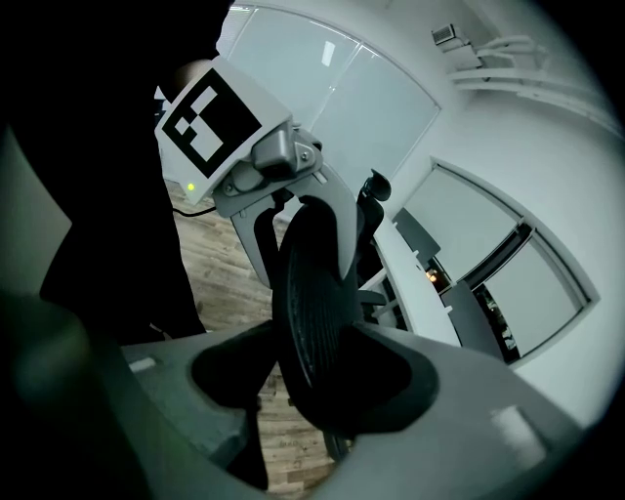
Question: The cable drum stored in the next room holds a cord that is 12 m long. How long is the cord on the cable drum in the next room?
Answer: The cord is 12 m long.

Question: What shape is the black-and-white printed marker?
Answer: The marker is square.

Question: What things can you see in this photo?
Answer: There is a person in dark clothing, grey grippers, a printed marker, a black chair, a white table, windows and a wood-look floor.

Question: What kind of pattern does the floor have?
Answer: Wood grain planks

Question: How far is pixel (311,181) from me, looking through this camera in centimetres? Round it.
Answer: roughly 11 centimeters

